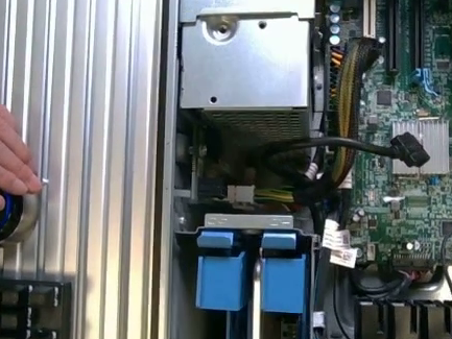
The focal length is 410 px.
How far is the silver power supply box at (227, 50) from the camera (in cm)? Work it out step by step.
Actual size ~ 6.4 cm
Endpoints: (181, 50), (310, 50)
Size in pixels = 310 - 181 = 129 px
Distance from the camera = focal length * actual size / size in pixels = 410 * 6.4 / 129 = 20.3 cm
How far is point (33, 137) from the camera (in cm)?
38.8
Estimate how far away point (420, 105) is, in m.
0.34
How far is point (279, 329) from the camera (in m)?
0.21
